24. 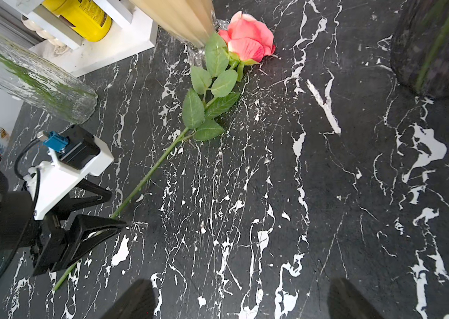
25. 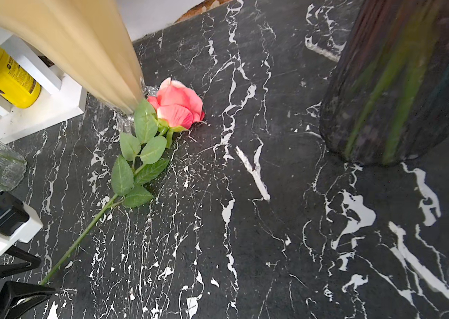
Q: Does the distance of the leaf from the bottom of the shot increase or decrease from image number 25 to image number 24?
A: Increase
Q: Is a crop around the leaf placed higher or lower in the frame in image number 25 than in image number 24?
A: Lower
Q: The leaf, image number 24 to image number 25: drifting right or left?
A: Left
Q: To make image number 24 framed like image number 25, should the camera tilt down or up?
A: Up
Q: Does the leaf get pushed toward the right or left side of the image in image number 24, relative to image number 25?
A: Right
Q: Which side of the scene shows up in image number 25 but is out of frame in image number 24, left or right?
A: Right
